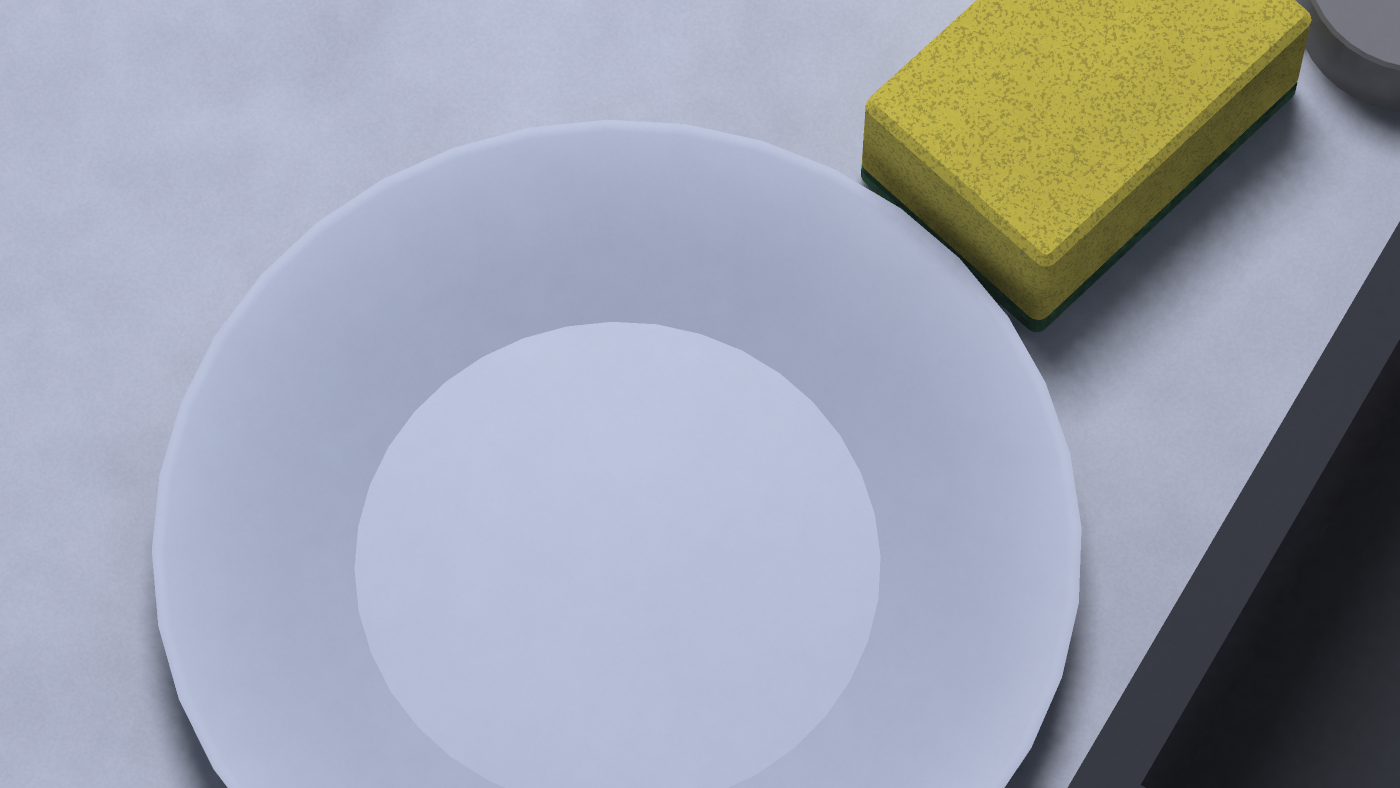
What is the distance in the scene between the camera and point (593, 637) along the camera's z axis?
134.9 centimetres

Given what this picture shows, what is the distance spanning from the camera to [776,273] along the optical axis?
137.7cm

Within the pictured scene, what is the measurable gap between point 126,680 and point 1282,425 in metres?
0.27

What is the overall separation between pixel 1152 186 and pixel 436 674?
199 mm

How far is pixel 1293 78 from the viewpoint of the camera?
4.578 feet

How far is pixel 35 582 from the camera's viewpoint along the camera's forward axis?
1.36m

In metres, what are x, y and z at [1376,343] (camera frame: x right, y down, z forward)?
(0.148, -0.011, 1.301)

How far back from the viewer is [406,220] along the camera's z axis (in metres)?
1.38

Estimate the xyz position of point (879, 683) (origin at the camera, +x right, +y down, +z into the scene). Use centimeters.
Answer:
(4.0, 6.5, 134.2)

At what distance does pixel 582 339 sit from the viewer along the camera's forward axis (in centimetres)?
137.8

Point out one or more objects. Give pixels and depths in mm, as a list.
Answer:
- sponge [1072, 129]: 1360 mm

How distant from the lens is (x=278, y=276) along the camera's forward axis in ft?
4.49

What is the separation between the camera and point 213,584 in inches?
52.82

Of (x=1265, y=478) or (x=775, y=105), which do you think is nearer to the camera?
(x=1265, y=478)

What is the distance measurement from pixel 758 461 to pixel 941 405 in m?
0.04

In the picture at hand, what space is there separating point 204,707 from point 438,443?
0.286ft
